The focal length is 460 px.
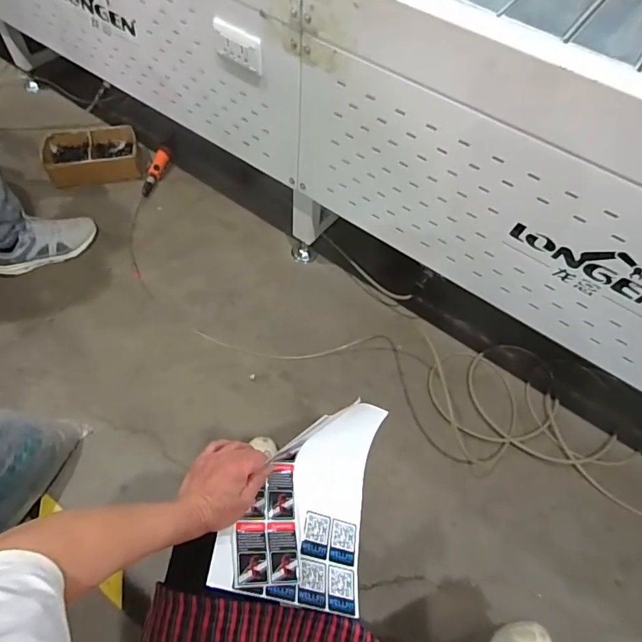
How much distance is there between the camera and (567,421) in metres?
1.08

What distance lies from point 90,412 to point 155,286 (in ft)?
1.22

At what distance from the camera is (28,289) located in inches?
47.10

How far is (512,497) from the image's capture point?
0.98 metres

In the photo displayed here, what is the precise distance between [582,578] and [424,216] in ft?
2.62

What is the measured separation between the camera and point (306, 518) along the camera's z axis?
1.826ft

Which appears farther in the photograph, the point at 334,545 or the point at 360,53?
the point at 360,53

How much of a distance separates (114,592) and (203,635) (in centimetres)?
49.9

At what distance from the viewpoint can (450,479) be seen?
99.0cm

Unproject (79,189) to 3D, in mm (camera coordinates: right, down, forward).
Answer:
(-740, -403, 1394)

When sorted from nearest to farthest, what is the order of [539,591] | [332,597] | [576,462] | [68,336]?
1. [332,597]
2. [539,591]
3. [576,462]
4. [68,336]

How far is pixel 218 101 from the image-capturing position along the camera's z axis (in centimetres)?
104.5

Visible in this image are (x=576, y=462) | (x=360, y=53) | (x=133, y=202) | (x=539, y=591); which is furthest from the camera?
(x=133, y=202)

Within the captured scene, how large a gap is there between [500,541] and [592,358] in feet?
1.38

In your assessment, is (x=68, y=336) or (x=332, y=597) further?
(x=68, y=336)

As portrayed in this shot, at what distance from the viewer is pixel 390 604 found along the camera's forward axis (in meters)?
0.86

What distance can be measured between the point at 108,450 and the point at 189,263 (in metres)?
0.54

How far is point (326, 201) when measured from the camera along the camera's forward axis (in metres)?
1.05

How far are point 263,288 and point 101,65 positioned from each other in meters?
0.78

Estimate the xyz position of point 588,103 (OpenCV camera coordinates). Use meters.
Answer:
(0.345, -0.281, 0.587)

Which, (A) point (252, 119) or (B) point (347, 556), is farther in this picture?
(A) point (252, 119)

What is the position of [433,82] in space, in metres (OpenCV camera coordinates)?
(0.171, -0.364, 0.694)

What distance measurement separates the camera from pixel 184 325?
1175 millimetres
